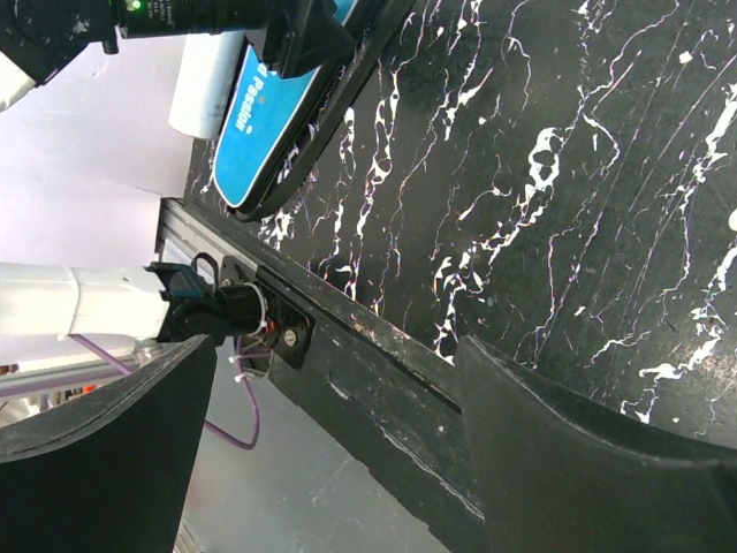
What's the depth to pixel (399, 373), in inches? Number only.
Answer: 18.8
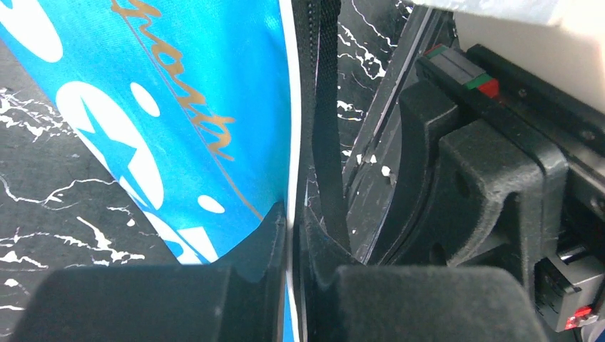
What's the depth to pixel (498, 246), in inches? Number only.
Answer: 3.8
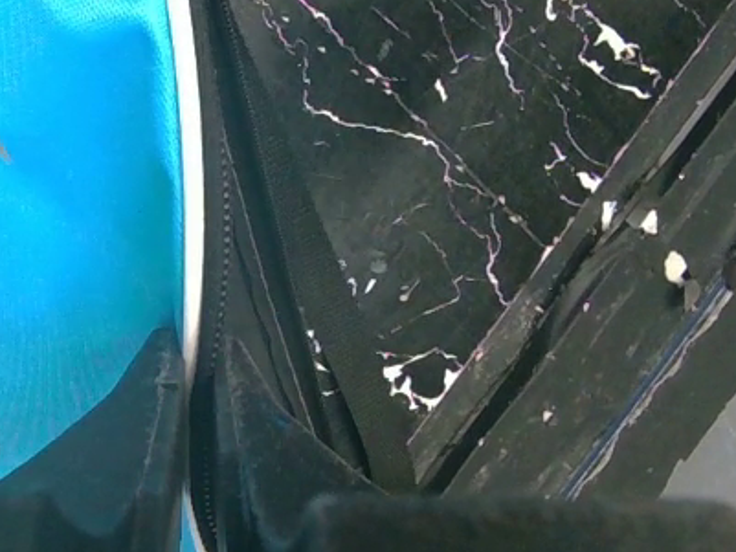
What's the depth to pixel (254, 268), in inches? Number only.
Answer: 11.2
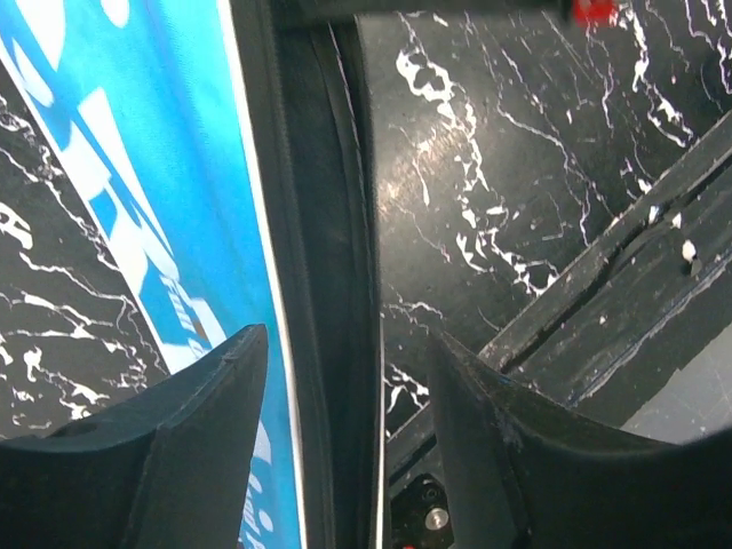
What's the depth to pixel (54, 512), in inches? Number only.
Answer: 2.0
